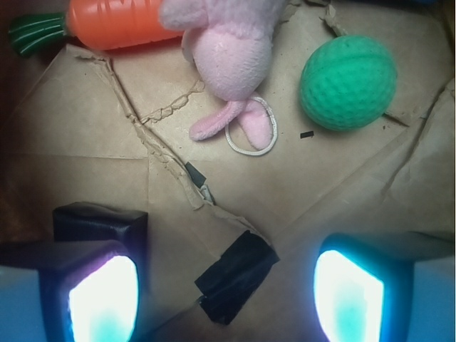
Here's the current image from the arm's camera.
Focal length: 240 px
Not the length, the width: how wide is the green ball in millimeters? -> The green ball: about 38 millimeters.
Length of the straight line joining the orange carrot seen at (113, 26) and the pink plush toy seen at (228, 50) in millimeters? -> Looks like 57 millimeters.
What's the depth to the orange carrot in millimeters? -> Around 102 millimeters.
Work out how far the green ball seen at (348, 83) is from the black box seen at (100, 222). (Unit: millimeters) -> They're about 125 millimeters apart.
